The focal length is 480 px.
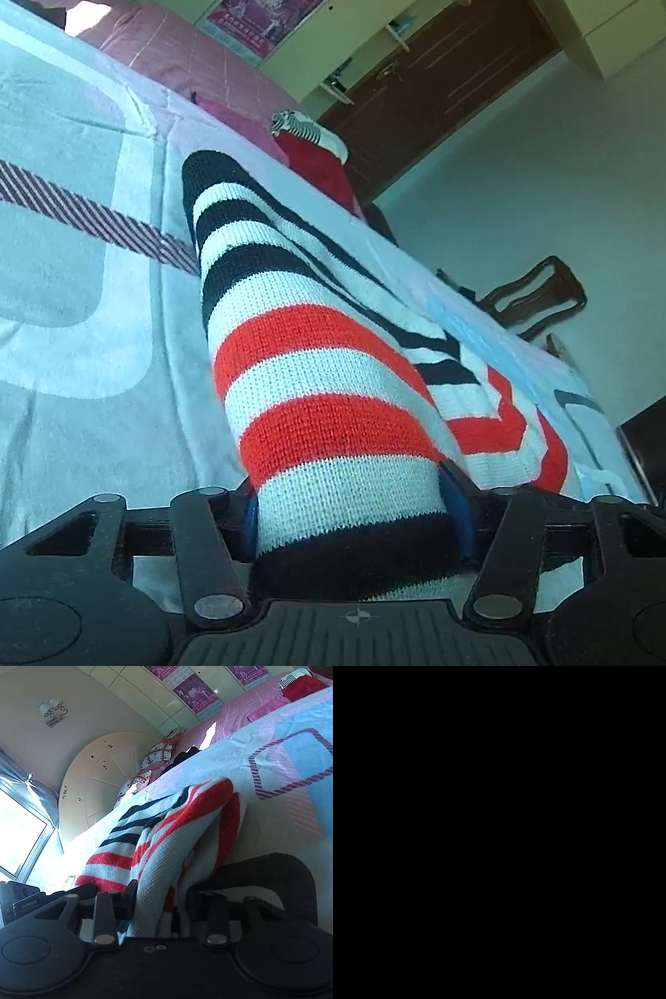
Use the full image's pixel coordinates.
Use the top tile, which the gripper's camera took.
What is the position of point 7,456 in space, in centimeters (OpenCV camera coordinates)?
(-9.4, 3.3, 11.0)

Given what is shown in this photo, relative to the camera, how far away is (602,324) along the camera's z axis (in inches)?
86.85

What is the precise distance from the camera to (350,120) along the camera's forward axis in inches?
122.89

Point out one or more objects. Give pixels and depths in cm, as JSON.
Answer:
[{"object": "striped sweater", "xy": [320, 374], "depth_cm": 13.4}, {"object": "bed", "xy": [8, 296], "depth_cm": 13.9}]

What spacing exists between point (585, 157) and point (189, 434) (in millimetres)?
3141

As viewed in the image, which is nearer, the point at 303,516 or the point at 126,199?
the point at 303,516

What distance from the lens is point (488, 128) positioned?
3.253 m

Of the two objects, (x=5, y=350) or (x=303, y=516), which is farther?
(x=5, y=350)

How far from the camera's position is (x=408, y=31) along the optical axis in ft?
8.485

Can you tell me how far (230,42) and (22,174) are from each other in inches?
95.40

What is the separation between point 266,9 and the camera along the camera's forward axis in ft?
6.562

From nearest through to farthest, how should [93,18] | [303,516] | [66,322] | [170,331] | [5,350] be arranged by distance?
1. [303,516]
2. [5,350]
3. [66,322]
4. [170,331]
5. [93,18]

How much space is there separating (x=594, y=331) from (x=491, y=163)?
1.515m

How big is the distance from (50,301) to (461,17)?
11.100ft

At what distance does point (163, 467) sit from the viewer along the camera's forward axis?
0.491 feet

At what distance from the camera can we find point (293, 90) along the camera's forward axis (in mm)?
2395

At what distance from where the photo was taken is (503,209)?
9.565 feet

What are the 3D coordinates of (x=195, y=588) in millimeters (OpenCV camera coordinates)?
(-22, 40, 65)
